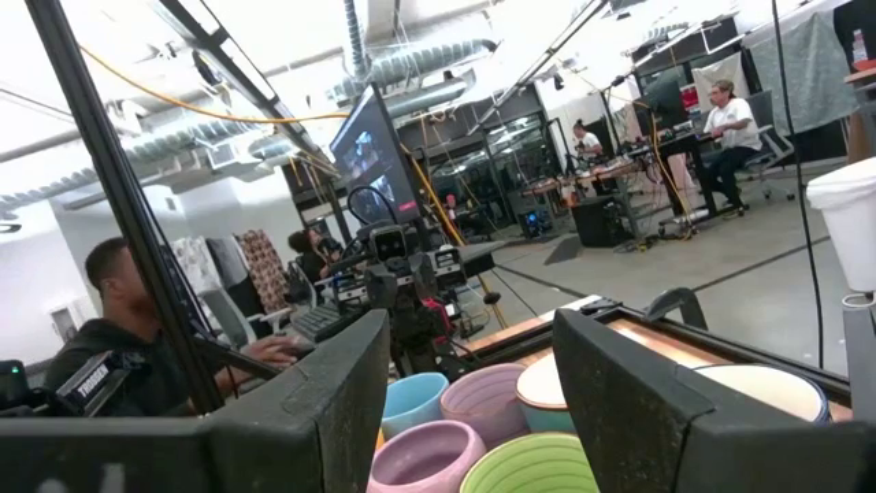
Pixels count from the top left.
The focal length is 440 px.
**Determine if the end effector, advanced 8.1 cm along its pointing direction, would still be short of the purple mug seen at [424, 460]. Yes or no?**
yes

**Compute the x-y correction (end-effector frame, no approach) needed to point the gripper at the purple mug seen at [424, 460]. (Unit: centimeters)**
left by 1.9 cm; down by 21.7 cm

**Give me the side offset to the blue mug seen at [418, 390], measured from the fingertips. (Unit: centimeters)**
left by 3.1 cm

**how much further forward from the fingertips to the blue mug seen at [418, 390]
(Unit: centimeters)**
approximately 30.0 cm

